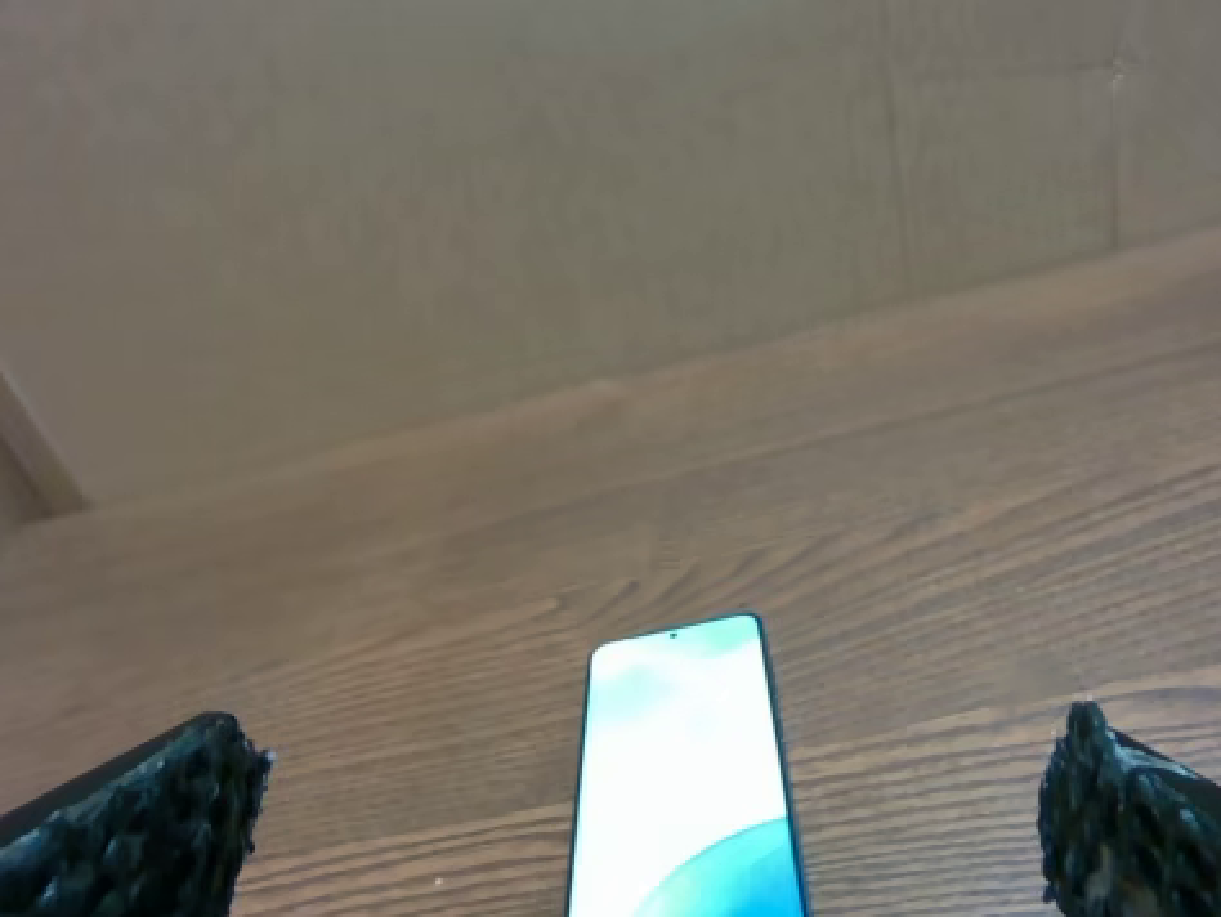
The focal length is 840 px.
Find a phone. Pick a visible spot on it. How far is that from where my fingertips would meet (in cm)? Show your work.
Where the fingertips would meet: pixel (653, 761), depth ≈ 9.5 cm
Phone: pixel (686, 861), depth ≈ 26.2 cm
Ahead = object depth - fingertip depth = 26.2 - 9.5 = 16.7 cm
Right of the fingertips ≈ 0.9 cm
Down from the fingertips ≈ 9.1 cm
Distance = √(ahead² + right² + down²) = √(16.7² + 0.9² + 9.1²) = 19.0 cm
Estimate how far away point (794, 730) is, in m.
0.305
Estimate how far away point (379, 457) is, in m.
0.610
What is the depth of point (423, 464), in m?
0.582
